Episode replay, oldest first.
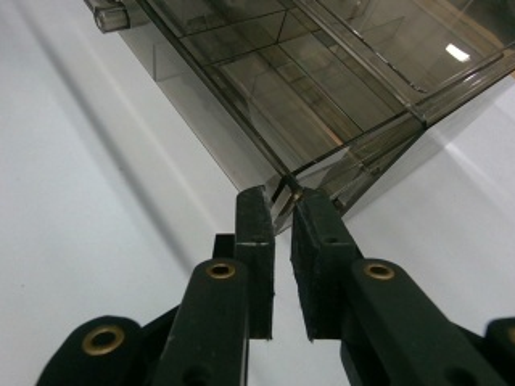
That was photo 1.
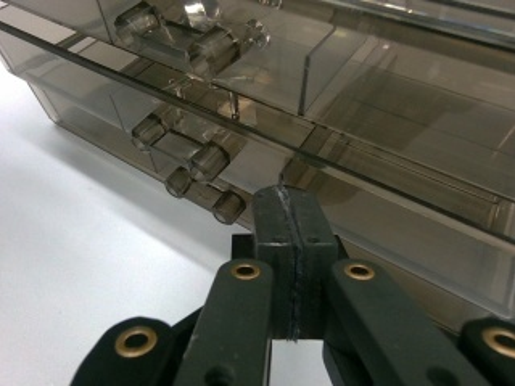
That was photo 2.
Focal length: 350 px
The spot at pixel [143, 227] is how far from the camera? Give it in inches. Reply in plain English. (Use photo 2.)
The depth of the spot at pixel [143, 227] is 6.2 in.
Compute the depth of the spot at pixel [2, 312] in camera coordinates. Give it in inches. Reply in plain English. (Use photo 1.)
The photo places the spot at pixel [2, 312] at a depth of 6.2 in.
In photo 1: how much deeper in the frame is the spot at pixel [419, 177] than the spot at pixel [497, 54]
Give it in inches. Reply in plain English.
With the spot at pixel [497, 54] set to zero depth, the spot at pixel [419, 177] sits at 3.6 in.
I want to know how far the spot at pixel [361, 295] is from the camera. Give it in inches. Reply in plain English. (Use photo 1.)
In camera coordinates, the spot at pixel [361, 295] has a depth of 2.5 in.
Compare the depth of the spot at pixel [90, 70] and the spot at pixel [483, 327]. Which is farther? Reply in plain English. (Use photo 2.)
Of the spot at pixel [90, 70] and the spot at pixel [483, 327], the more distant from the viewpoint is the spot at pixel [90, 70].
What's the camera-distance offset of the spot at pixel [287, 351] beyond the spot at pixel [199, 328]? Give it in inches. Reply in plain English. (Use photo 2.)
Behind the spot at pixel [199, 328], at a greater camera distance, sits the spot at pixel [287, 351], by 2.8 in.
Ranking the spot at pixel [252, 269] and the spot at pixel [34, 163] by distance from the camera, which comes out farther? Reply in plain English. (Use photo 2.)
Looking at the spot at pixel [252, 269] and the spot at pixel [34, 163], the one further back is the spot at pixel [34, 163].
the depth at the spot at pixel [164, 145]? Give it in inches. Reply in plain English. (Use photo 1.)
Along the camera's viewing axis, the spot at pixel [164, 145] is 8.5 in out.
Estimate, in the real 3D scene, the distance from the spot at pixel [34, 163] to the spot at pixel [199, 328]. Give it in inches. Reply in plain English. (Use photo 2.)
The spot at pixel [34, 163] and the spot at pixel [199, 328] sit about 6.8 in from each other.
